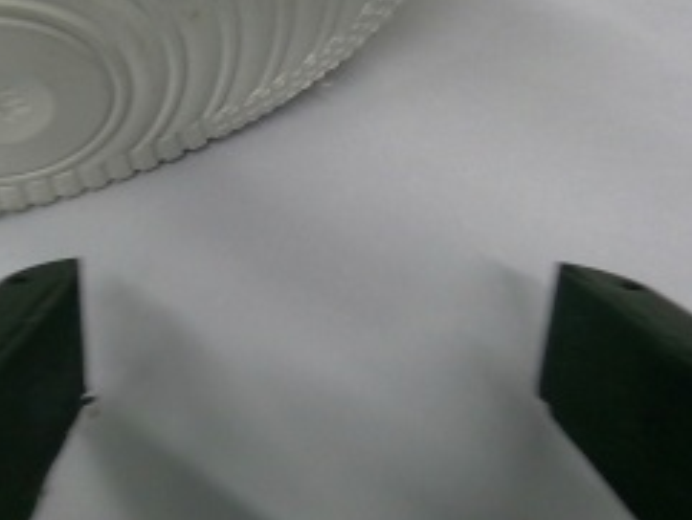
Prompt: Would you say the spot at (x=440, y=58) or the spot at (x=142, y=455) is farther from the camera? Use a full sentence.
Response: Between the spot at (x=440, y=58) and the spot at (x=142, y=455), the greater distance from the camera belongs to the spot at (x=440, y=58).

Prompt: Would you say the spot at (x=113, y=53) or the spot at (x=498, y=176) is farther from the camera? Use a full sentence.
Response: Between the spot at (x=113, y=53) and the spot at (x=498, y=176), the greater distance from the camera belongs to the spot at (x=498, y=176).

Prompt: Would you say the spot at (x=584, y=397) or the spot at (x=357, y=466) is farther from the camera? Use a full sentence.
Response: Between the spot at (x=584, y=397) and the spot at (x=357, y=466), the greater distance from the camera belongs to the spot at (x=357, y=466).

Prompt: Please give distance of the spot at (x=142, y=455) from the spot at (x=584, y=397). Use cm. Use a full sentence.
Response: Between the spot at (x=142, y=455) and the spot at (x=584, y=397), the distance is 6.8 cm.

Prompt: Let me know the depth of the spot at (x=676, y=193). Use cm. Use a full sentence.
Response: The spot at (x=676, y=193) is at a depth of 13.9 cm.

Prompt: Report the point-to-point distance between the spot at (x=676, y=193) and the spot at (x=498, y=176). Use cm. Use a full sentence.
Response: Measured point to point, the spot at (x=676, y=193) and the spot at (x=498, y=176) are 3.6 cm apart.

